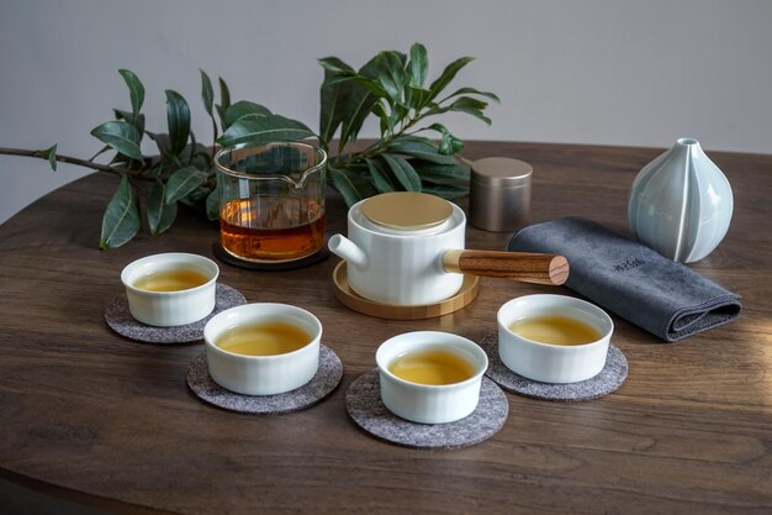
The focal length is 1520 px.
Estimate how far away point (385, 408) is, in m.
1.016
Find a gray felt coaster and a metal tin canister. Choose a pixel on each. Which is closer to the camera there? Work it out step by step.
Gray felt coaster: at (424, 432), depth ≈ 98.9 cm
Metal tin canister: at (500, 194), depth ≈ 128.3 cm
Comparison: 98.9 < 128.3
Answer: gray felt coaster
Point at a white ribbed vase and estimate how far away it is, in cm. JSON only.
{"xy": [681, 204], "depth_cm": 121.4}
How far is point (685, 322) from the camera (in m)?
1.116
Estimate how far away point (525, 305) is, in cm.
109.5
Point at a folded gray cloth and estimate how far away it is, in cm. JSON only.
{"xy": [633, 279], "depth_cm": 115.5}
